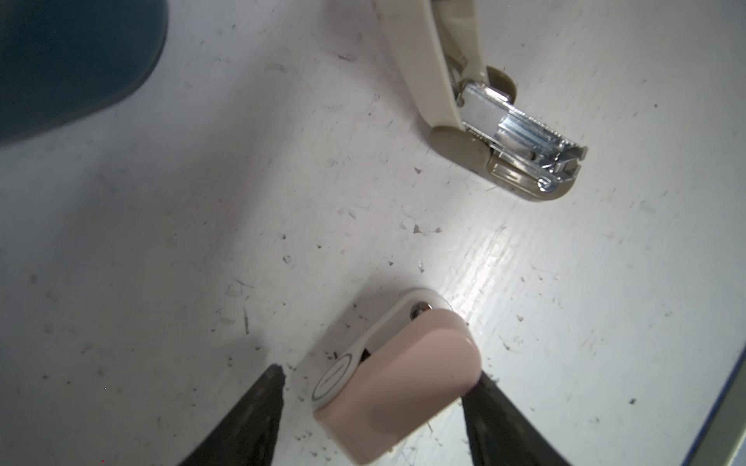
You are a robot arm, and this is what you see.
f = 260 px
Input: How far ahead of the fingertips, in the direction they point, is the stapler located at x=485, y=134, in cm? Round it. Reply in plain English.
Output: Moving straight along its axis, the tool tip reaches the level of the stapler located at x=485, y=134 after 4 cm.
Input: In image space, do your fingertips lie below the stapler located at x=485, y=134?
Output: Yes.
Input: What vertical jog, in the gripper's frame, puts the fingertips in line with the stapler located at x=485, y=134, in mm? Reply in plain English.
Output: In the tool frame, the vertical correction needed to align with the stapler located at x=485, y=134 is 72 mm up.
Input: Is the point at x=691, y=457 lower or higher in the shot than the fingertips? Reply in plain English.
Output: In the shot, the point at x=691, y=457 appears lower than the fingertips.
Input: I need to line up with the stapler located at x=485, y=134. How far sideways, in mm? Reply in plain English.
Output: Centering the tool tip on the stapler located at x=485, y=134 calls for a sideways translation of 46 mm to the right.
